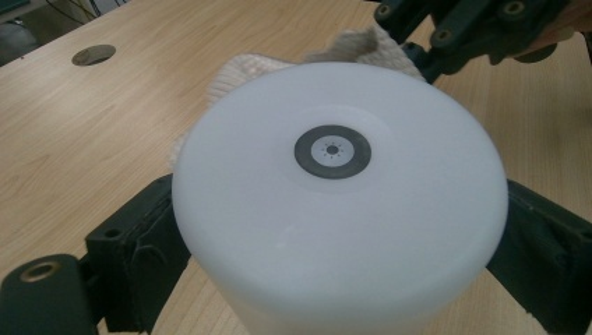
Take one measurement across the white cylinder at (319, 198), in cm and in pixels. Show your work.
True size ~ 6.7 cm
Endpoints: (173, 198), (506, 198)
Apparent size = 506 - 173 = 333 px
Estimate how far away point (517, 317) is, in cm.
15.6
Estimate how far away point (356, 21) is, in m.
0.380
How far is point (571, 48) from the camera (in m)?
0.326
